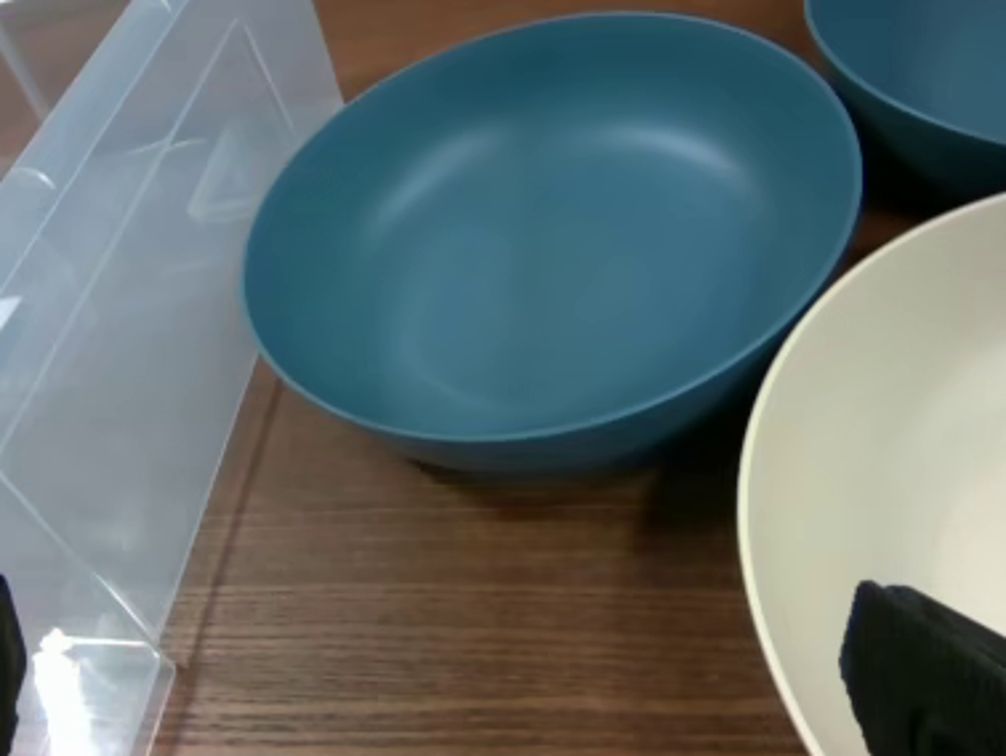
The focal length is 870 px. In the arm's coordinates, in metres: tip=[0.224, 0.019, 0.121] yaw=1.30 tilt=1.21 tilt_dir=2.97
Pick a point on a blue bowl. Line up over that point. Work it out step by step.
Blue bowl: at (549, 235)
Going straight down, the gripper lands: below the picture
Error right in the picture ≈ 0.000 m
Error up in the picture ≈ 0.211 m
Picture right, in the arm's axes = (cos(yaw), sin(yaw)) = (cos(1.30), sin(1.30)) = (0.267, 0.964)
Picture up, in the arm's axes = (-sin(yaw), cos(yaw)) = (-0.964, 0.267)
Move = error right × picture right + error up × picture up = 0.000 × (0.267, 0.964) + 0.211 × (-0.964, 0.267) = (-0.203, 0.056) m
New position = tip + move = (0.224, 0.019) + (-0.203, 0.056) = (0.021, 0.075) m
Length of the move = √((-0.203)² + 0.056²) = 0.211 m
Lined up before the move (within 0.02 m)? 0.211 ≥ 0.02, so no
